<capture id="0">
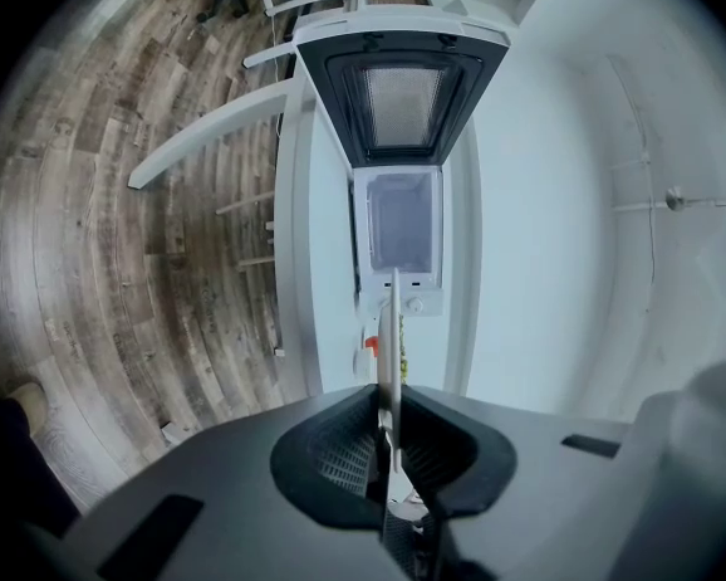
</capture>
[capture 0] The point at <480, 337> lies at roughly one hundred twenty-two centimetres from the camera.
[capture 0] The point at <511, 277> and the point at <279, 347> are one hundred seventy-three centimetres apart.
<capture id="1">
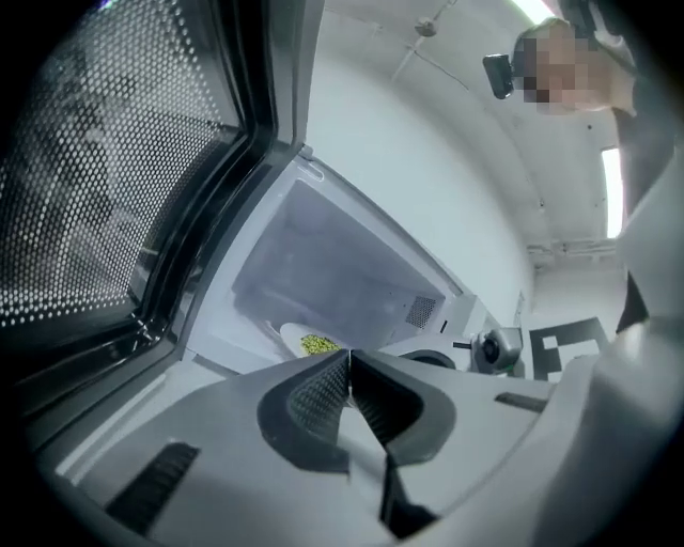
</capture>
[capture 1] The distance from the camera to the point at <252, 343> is sixteen centimetres.
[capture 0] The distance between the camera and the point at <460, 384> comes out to one hundred forty-one centimetres.
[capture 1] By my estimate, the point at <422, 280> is twenty-three centimetres from the camera.
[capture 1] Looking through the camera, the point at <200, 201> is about seven centimetres away.
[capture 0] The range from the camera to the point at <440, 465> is six centimetres.
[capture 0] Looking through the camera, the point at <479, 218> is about one hundred nine centimetres away.
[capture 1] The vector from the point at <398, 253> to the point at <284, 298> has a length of thirty-two centimetres.
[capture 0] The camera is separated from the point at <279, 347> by one hundred twenty-eight centimetres.
